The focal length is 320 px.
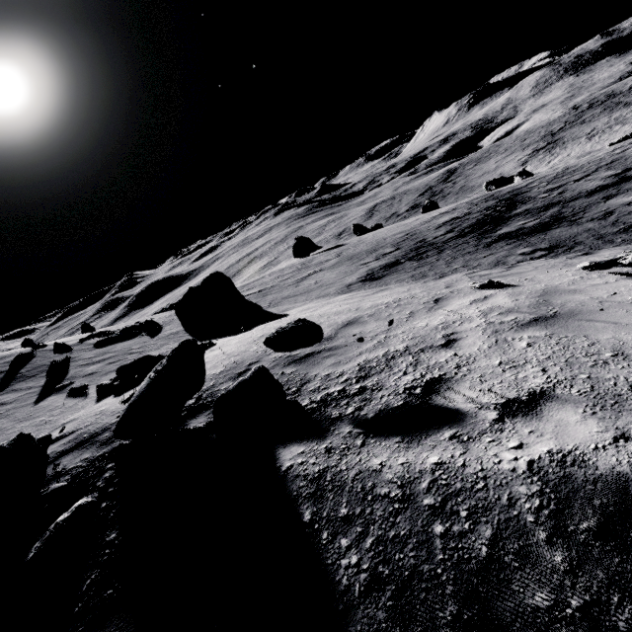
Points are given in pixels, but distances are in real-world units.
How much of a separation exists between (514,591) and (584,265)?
6595 millimetres

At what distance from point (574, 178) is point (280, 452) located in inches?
928

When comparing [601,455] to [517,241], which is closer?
[601,455]

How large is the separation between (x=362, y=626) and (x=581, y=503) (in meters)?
1.67

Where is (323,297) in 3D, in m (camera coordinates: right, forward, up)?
(0.32, 13.77, 0.80)

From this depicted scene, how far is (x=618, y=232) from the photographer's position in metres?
10.7

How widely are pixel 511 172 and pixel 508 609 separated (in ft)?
214

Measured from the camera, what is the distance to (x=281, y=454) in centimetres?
357

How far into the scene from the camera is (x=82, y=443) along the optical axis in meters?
5.85

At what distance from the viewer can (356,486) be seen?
285 cm

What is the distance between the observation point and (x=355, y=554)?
7.99 feet

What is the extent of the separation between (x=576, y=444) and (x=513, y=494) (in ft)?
2.17

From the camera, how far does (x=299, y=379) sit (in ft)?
18.5

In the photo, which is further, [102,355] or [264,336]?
[102,355]

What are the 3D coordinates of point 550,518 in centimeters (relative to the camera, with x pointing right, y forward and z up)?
(157, 212, -136)

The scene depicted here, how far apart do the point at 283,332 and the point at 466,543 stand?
12.8 feet

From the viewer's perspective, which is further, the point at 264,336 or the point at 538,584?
the point at 264,336

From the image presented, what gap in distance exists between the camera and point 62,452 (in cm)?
577

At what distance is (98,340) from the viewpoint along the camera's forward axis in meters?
15.5

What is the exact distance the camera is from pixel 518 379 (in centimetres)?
352

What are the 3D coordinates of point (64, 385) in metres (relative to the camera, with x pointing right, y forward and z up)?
(-8.21, 10.33, -2.28)

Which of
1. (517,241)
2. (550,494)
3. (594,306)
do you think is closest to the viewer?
(550,494)

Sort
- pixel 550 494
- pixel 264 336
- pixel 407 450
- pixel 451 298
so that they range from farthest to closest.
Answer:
pixel 264 336
pixel 451 298
pixel 407 450
pixel 550 494
